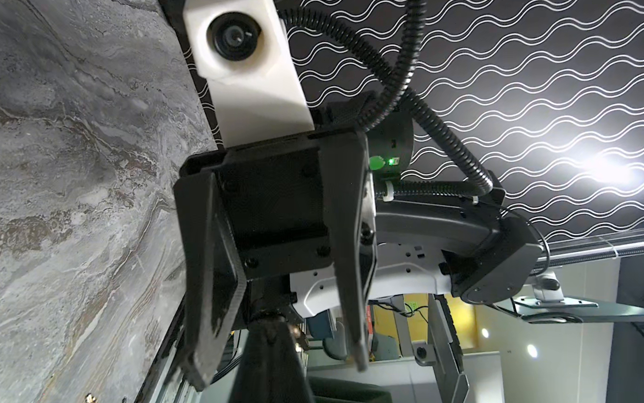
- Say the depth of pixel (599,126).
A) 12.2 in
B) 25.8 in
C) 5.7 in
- B) 25.8 in
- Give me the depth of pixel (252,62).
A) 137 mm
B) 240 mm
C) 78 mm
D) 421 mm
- A) 137 mm
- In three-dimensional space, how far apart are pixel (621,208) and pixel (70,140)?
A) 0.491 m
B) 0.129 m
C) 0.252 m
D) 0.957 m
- D) 0.957 m
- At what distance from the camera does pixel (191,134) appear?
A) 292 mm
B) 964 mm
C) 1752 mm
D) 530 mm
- D) 530 mm
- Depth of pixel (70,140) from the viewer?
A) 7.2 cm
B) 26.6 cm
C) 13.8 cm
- B) 26.6 cm
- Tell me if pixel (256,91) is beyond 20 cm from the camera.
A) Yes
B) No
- B) No
